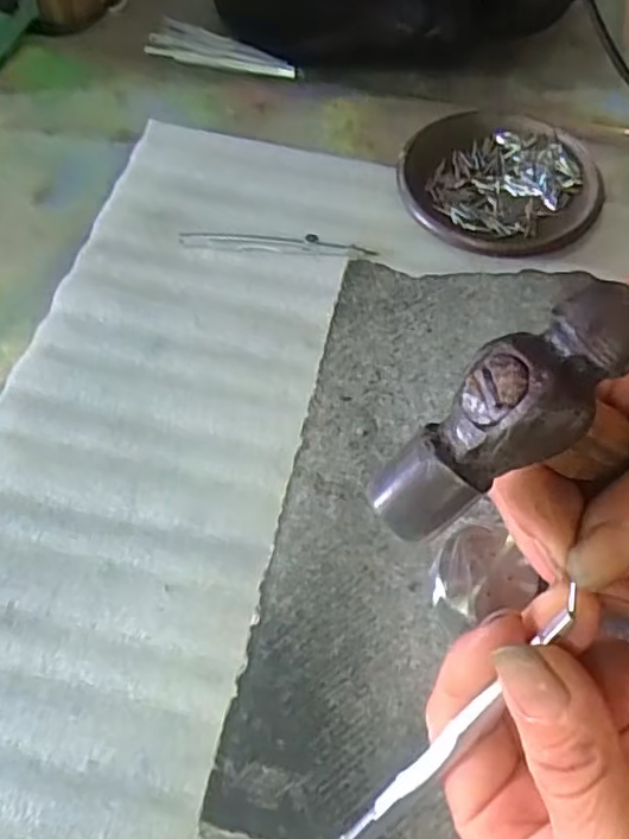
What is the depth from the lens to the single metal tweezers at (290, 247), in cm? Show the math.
Edges: (178, 239), (374, 251)
Physical size across the line of sight ≈ 10.7 cm
Size in the image = sqrt((374 - 178)^2 + (251 - 239)^2) = 196 px
Focal length ≈ 740 px
Depth = focal length * physical size / size in the image = 740 * 10.7 / 196 = 40.4 cm
